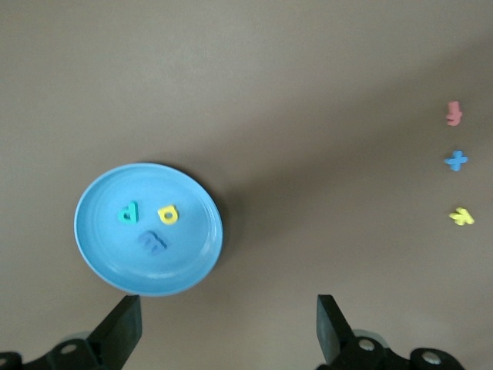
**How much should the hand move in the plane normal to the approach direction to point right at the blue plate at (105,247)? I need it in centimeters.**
left: 19.3 / down: 4.3

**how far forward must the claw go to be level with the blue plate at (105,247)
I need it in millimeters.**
251

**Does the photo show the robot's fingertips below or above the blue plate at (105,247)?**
below

